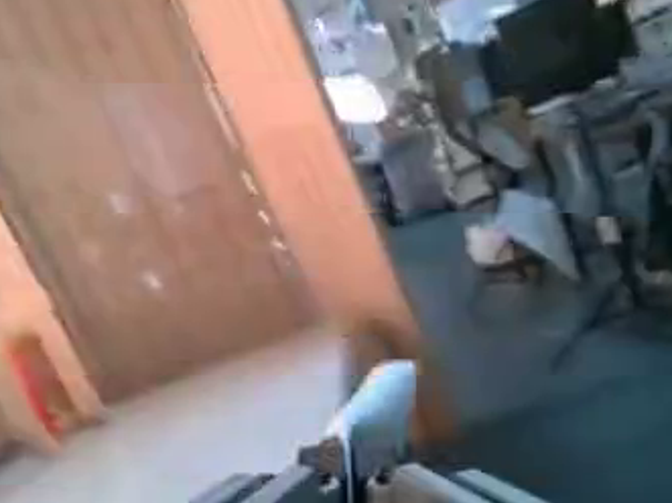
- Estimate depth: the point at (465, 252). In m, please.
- 4.91 meters
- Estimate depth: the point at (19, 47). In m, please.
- 1.37 meters
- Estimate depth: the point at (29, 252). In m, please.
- 1.41 meters
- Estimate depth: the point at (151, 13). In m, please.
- 1.39 meters
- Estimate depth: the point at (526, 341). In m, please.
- 2.97 meters
